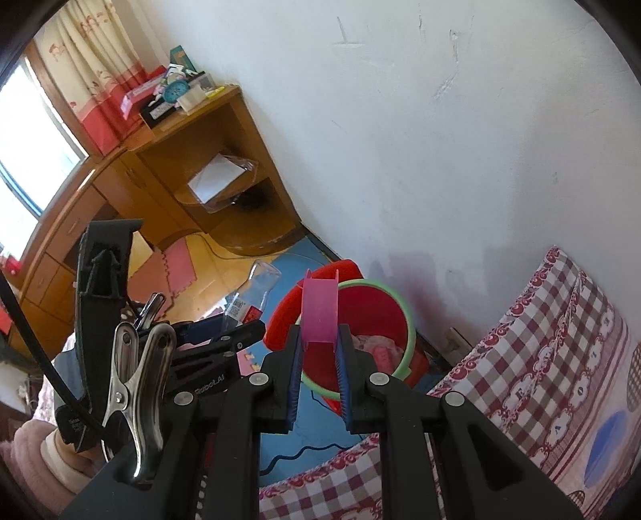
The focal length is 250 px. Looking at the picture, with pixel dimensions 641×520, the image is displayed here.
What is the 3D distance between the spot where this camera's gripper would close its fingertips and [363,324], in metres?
0.54

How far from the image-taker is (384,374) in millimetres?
82

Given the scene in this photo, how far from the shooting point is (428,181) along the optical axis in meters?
0.30

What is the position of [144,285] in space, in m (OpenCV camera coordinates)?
(-1.242, 0.121, 1.413)

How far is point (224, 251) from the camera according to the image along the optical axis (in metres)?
1.34

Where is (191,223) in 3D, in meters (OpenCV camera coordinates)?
(-0.780, -0.269, 1.323)

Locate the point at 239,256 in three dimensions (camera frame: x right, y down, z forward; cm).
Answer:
(-44.3, -6.5, 128.9)

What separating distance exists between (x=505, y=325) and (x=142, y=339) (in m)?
0.29

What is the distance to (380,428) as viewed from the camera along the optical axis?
2.59 inches

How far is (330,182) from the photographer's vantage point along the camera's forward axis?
575mm

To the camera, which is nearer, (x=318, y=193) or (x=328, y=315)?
(x=328, y=315)

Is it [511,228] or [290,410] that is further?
[511,228]

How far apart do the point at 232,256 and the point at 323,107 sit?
1089mm

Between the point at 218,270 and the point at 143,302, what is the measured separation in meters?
0.68

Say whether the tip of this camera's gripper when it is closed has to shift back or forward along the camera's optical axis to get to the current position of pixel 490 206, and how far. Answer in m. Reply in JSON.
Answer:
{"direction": "forward", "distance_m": 0.103}

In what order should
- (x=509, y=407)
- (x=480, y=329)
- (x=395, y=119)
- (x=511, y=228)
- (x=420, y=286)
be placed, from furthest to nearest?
1. (x=420, y=286)
2. (x=480, y=329)
3. (x=395, y=119)
4. (x=511, y=228)
5. (x=509, y=407)

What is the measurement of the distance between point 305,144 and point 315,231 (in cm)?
51.2

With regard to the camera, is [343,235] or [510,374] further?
[343,235]

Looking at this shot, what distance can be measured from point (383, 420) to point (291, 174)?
0.80 metres

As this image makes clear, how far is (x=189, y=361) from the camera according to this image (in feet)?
0.41

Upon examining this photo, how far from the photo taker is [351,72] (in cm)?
25.1

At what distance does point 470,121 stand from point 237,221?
49.47 inches

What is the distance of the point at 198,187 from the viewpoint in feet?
3.10

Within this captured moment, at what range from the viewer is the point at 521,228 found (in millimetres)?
209

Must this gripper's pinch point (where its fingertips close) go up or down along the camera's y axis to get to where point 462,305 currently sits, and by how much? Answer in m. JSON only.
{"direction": "down", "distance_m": 0.036}

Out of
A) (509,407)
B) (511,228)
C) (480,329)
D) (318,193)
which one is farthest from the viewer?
(318,193)

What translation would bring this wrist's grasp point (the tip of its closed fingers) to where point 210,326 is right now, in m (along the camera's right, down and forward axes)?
(-0.099, 0.015, 0.070)
